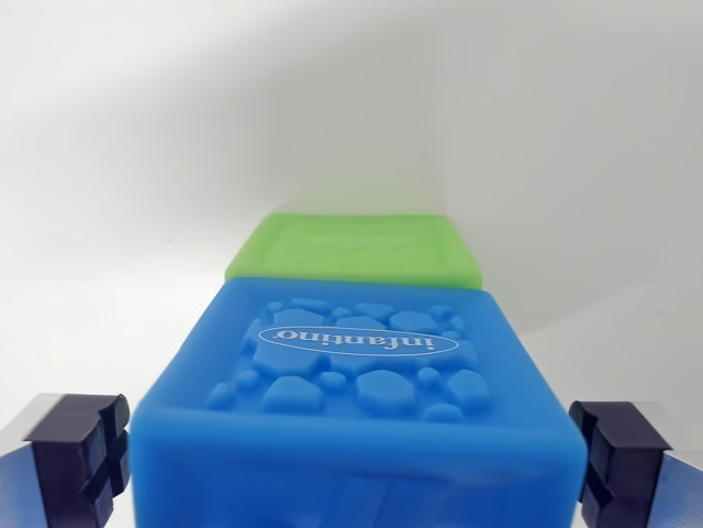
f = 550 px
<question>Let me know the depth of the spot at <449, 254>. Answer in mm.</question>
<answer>It's 128 mm away.</answer>
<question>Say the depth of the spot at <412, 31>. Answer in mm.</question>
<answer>Roughly 150 mm from the viewpoint.</answer>
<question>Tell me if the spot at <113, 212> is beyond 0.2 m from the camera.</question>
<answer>no</answer>
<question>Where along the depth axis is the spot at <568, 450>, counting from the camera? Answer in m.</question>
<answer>0.069 m.</answer>
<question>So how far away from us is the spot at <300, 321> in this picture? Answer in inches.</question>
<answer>Roughly 3.6 in from the viewpoint.</answer>
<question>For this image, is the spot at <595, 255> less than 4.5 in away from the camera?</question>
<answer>no</answer>
